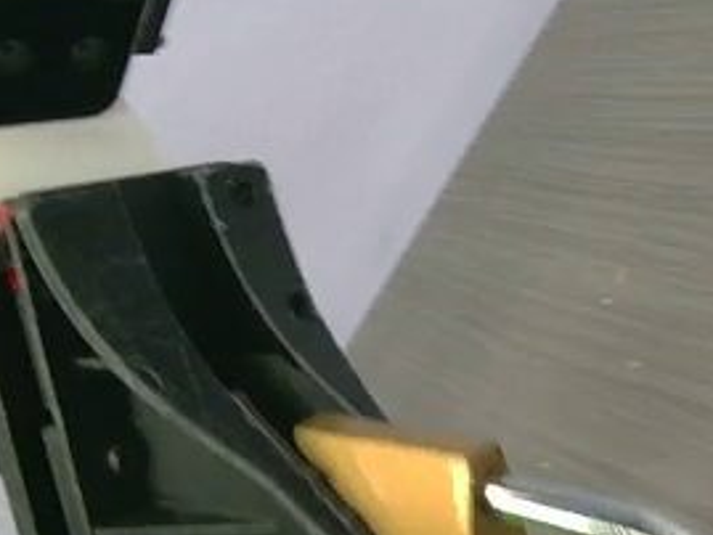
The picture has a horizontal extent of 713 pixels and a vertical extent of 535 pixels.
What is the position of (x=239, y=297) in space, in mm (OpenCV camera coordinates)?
(-25, 7, 235)

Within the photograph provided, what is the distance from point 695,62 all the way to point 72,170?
0.37 metres

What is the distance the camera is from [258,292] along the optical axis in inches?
9.20

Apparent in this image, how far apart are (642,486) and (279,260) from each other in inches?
10.61

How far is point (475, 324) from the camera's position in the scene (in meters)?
0.58

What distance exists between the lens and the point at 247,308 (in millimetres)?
235

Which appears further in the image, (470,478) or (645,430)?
(645,430)

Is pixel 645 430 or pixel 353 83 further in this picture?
pixel 353 83

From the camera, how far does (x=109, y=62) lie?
0.805 ft

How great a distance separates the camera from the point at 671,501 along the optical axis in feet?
1.41

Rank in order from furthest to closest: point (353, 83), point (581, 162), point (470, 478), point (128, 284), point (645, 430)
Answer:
point (353, 83)
point (581, 162)
point (645, 430)
point (128, 284)
point (470, 478)

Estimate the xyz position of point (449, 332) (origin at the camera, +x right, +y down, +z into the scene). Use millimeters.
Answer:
(54, 38, 601)

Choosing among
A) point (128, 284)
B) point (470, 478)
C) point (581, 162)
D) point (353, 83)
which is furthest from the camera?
point (353, 83)

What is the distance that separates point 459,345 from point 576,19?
22.0 cm

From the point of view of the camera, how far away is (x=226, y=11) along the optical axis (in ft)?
2.53

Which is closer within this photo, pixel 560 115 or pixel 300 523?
pixel 300 523

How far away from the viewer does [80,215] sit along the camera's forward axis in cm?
23.6

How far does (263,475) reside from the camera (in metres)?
0.22

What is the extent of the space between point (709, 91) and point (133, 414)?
372 mm

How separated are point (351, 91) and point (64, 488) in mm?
610

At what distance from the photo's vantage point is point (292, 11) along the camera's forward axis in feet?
2.59

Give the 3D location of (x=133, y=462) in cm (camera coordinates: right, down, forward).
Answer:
(-4.8, 4.3, 23.9)

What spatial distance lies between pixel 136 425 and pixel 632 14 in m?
0.44
